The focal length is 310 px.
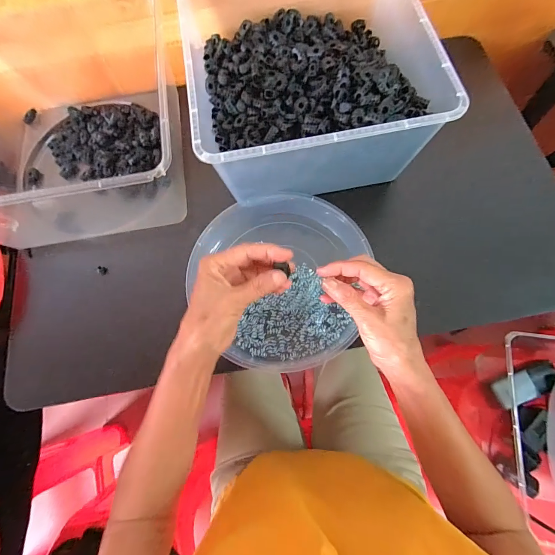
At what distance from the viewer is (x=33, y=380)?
1.347ft

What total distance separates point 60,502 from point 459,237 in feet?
4.71

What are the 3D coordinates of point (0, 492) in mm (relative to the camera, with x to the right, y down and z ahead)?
(-473, 367, 534)

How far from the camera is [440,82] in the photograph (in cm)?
35.9

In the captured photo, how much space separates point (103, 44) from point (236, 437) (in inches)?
26.62

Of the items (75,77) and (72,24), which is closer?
(72,24)

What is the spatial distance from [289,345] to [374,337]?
0.465ft

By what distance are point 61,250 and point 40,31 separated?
1.011ft

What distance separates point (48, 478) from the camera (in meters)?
0.82

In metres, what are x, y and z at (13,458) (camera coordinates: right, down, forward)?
(-0.472, 0.324, 0.558)

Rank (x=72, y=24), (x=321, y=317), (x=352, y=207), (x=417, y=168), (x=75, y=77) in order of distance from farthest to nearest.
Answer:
(x=352, y=207) → (x=417, y=168) → (x=75, y=77) → (x=72, y=24) → (x=321, y=317)

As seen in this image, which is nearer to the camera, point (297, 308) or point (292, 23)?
point (297, 308)

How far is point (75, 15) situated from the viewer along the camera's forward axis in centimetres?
43.2

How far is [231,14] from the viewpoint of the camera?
463mm

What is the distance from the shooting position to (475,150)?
1.767 feet

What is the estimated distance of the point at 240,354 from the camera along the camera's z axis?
39.2cm

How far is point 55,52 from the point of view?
0.47 metres

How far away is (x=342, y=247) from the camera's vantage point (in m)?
0.44

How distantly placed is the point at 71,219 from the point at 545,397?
0.88m

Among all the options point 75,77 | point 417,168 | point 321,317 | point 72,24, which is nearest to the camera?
point 321,317

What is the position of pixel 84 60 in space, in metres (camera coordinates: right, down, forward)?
(-0.302, -0.340, 0.489)

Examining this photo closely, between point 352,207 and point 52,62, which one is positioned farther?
point 352,207

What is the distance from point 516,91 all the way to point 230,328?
0.77 metres
